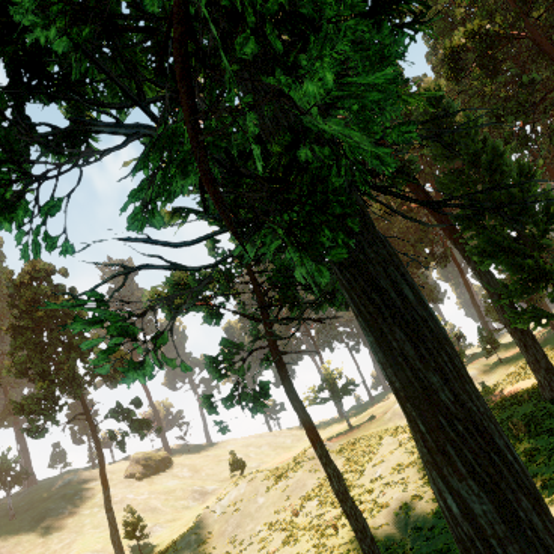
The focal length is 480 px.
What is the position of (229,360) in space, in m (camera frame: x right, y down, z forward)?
(-1.97, 3.71, 20.75)

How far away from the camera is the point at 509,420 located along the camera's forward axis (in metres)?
22.6

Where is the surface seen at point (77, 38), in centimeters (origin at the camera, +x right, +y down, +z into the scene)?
(-217, -259, 577)

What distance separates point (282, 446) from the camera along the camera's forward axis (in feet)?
213

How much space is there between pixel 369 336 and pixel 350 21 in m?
6.81

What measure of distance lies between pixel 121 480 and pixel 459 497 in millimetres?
55905

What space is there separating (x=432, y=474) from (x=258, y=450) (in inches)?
2352

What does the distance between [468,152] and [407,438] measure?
1728cm

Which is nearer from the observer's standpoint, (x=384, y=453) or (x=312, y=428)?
(x=312, y=428)

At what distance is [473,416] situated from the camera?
7.87 meters

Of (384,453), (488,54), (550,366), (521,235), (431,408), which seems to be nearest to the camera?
(431,408)

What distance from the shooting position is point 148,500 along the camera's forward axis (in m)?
48.9

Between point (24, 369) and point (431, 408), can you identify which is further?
point (24, 369)

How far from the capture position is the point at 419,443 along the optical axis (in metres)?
8.27

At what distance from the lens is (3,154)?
162 inches

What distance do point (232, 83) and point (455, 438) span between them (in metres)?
7.34

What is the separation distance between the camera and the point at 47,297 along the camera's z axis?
3628 cm

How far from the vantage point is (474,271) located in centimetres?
2453

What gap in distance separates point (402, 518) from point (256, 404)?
8.68m

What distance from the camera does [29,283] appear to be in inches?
1491

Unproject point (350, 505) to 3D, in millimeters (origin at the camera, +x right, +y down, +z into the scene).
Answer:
(2685, 8332, 16649)

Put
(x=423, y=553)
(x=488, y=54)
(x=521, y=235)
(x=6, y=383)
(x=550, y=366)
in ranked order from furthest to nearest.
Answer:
(x=6, y=383)
(x=488, y=54)
(x=550, y=366)
(x=521, y=235)
(x=423, y=553)

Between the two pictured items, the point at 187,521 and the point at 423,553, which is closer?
the point at 423,553
